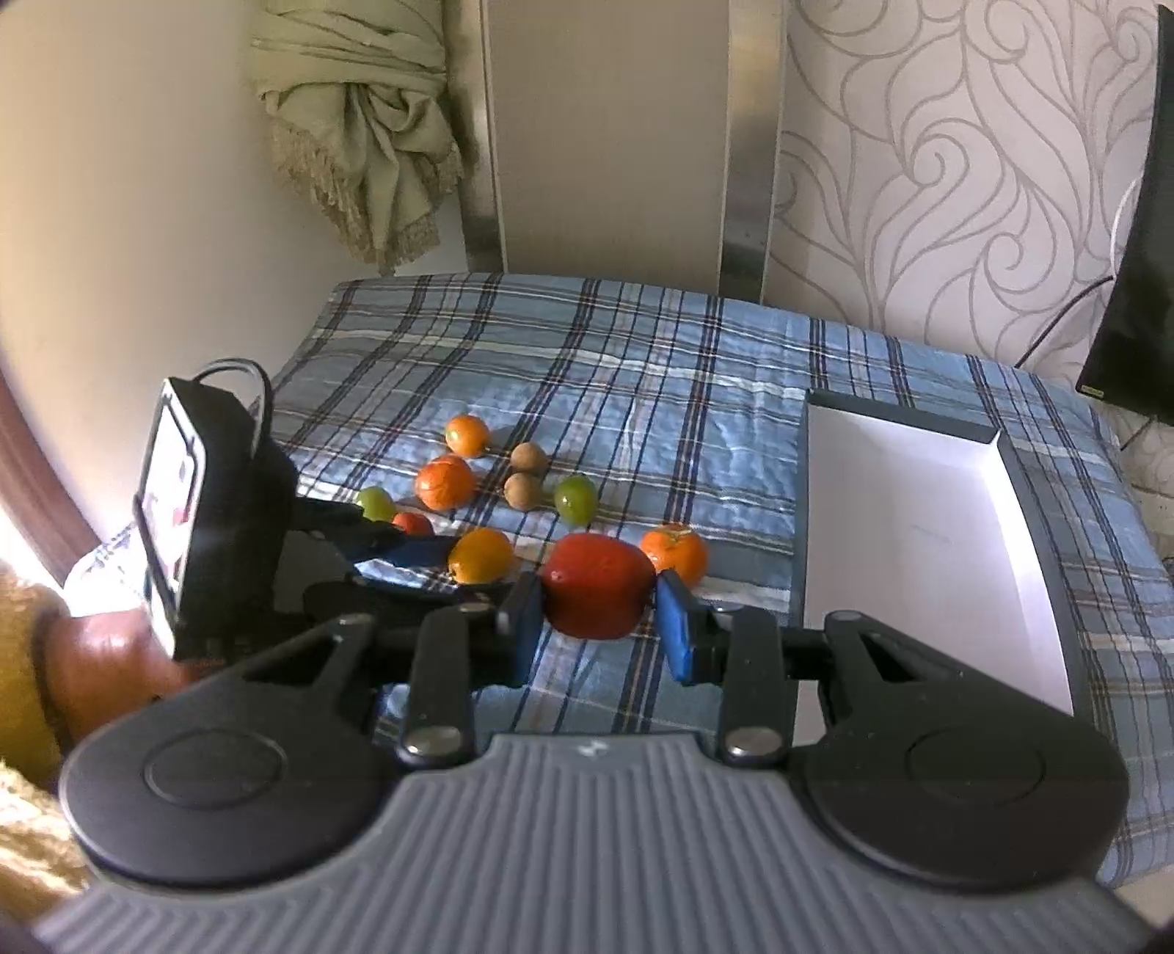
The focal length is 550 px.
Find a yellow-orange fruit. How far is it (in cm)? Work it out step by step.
Pixel: (481, 555)
Edges: (450, 574), (510, 544)
Size in the image = √((510 - 450)² + (574 - 544)²) = 67 px
Real size ≈ 3.9 cm
Distance = focal length · real size / size in the image = 550 · 3.9 / 67 = 32.0 cm
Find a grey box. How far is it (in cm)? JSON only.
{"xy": [916, 529], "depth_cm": 32.6}
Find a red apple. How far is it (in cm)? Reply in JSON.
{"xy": [599, 587], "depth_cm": 13.5}
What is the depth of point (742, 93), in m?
0.472
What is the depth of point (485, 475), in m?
0.385
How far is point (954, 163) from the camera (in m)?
0.476
